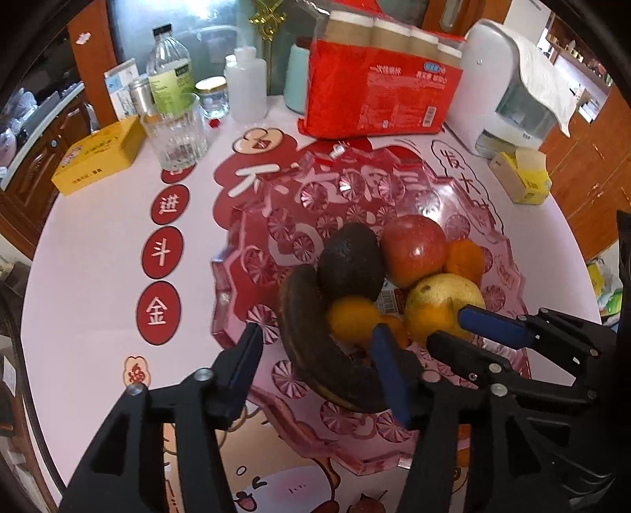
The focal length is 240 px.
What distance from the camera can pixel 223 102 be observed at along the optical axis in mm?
312

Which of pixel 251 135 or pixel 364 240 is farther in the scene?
pixel 251 135

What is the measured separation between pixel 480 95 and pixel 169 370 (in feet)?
1.948

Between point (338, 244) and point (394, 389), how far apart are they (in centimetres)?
12.7

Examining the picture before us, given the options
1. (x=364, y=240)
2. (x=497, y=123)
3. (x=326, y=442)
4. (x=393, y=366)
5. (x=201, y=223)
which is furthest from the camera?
(x=497, y=123)

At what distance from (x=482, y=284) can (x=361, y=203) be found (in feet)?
0.501

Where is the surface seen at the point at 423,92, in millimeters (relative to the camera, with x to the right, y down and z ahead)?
(171, -274, 278)

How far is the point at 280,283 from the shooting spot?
0.192 metres

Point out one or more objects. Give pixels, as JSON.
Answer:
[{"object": "red-and-white printed tablecloth", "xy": [98, 252]}]

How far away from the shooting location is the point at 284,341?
154 millimetres

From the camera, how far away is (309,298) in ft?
0.554

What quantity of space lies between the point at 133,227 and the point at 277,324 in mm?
222

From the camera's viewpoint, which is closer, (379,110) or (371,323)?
(371,323)

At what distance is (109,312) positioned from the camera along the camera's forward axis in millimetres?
188

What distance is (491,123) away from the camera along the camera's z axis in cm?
28.6

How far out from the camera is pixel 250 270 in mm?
172

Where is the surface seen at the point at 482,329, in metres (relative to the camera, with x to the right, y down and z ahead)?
(0.112, 0.041, 0.129)

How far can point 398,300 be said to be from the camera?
0.224m
